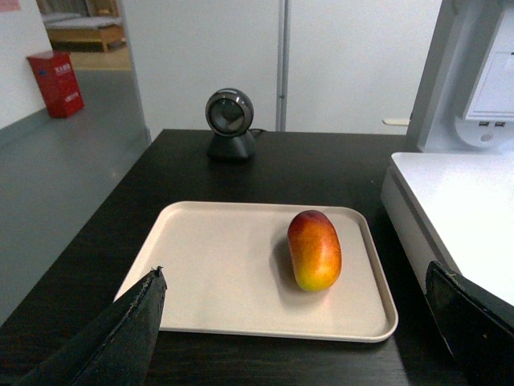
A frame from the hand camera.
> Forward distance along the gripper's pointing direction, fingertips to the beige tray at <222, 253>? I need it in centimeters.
25.6 cm.
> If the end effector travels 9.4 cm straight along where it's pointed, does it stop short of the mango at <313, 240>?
Yes.
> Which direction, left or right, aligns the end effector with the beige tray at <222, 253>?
Left.
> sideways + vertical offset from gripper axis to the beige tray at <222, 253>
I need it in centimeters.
Left by 6.3 cm, down by 20.8 cm.
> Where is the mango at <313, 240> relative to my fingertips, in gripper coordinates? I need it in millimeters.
Right by 48 mm, down by 155 mm, forward by 216 mm.
